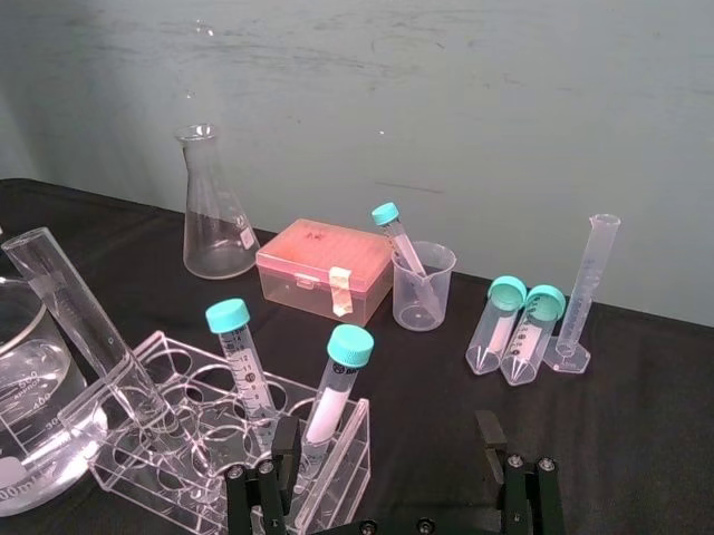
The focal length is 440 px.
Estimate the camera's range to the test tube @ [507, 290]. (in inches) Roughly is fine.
The test tube @ [507, 290] sits about 16 inches away.

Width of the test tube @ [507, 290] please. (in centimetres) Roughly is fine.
roughly 3 centimetres

